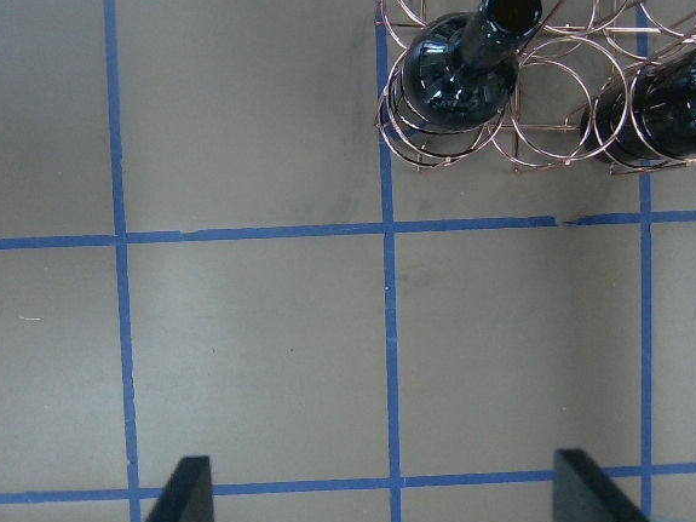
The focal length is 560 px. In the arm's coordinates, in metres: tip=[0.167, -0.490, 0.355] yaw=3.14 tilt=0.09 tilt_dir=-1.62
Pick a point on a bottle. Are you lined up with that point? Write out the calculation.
Bottle: pixel (459, 70)
Spot straight below the gripper: (350, 322)
Offset right in the picture ≈ 0.061 m
Offset up in the picture ≈ 0.165 m
Picture right, in the arm's axes = (cos(yaw), sin(yaw)) = (cos(3.14), sin(3.14)) = (-1.000, 0.002)
Picture up, in the arm's axes = (-sin(yaw), cos(yaw)) = (-0.002, -1.000)
Move = offset right × picture right + offset up × picture up = 0.061 × (-1.000, 0.002) + 0.165 × (-0.002, -1.000) = (-0.061, -0.165) m
Target = tip + move = (0.167, -0.490) + (-0.061, -0.165) = (0.106, -0.655) m
Length of the move = √((-0.061)² + (-0.165)²) = 0.176 m
Lined up (within 0.02 m)? 0.176 ≥ 0.02, so no
